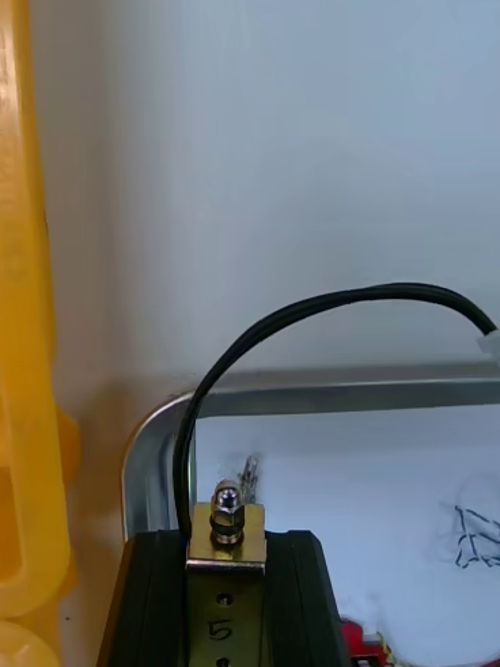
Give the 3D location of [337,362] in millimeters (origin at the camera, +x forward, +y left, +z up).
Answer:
(244, -39, -13)

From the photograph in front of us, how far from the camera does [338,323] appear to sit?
239 millimetres

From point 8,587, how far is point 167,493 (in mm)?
73

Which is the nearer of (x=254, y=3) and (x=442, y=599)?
(x=254, y=3)

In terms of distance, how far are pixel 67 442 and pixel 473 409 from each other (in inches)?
7.37

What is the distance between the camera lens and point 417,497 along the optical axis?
10.63 inches

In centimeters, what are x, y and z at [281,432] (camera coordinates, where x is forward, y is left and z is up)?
(24.9, -1.4, -4.5)

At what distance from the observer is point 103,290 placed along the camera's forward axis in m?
0.221

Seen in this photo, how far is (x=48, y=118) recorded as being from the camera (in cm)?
19.9

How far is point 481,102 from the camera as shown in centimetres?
21.8

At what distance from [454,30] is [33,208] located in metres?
0.178

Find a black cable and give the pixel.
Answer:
[319, 310]

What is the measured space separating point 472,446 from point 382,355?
0.067m

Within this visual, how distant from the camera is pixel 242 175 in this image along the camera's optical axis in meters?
0.214

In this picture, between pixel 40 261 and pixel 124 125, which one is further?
pixel 124 125

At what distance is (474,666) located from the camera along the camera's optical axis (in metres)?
0.309

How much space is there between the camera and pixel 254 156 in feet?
0.697

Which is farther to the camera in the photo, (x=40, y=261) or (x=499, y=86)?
(x=499, y=86)
